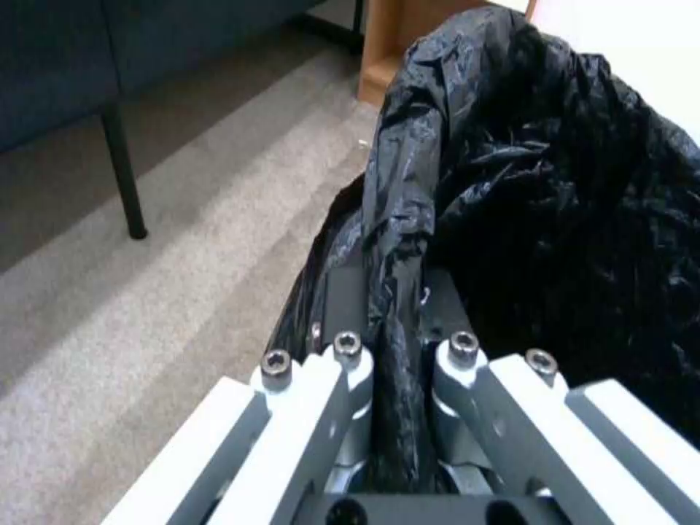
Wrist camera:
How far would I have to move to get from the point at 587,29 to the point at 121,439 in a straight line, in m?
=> Around 1.310 m.
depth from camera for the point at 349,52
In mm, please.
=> The depth is 1312 mm.
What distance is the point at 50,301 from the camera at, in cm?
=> Its depth is about 49.1 cm.
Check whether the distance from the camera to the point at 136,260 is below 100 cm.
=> Yep
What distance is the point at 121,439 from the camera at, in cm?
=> It's 40.1 cm away.
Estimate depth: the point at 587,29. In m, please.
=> Maybe 1.022 m.
